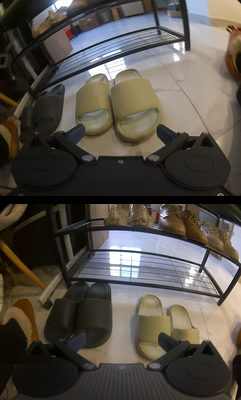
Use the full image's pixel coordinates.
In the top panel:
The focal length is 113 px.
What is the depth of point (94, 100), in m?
0.258
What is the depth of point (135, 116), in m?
0.243
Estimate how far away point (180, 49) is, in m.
0.404
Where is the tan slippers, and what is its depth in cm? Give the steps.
Location: (119, 104)
Opposite edges: (112, 108), (160, 101)
Size in pixels = sqrt((160 - 112)^2 + (108 - 101)^2) = 49 px
True size ≈ 10.2 cm
Distance = focal length * true size / size in pixels = 113 * 10.2 / 49 = 23.5 cm
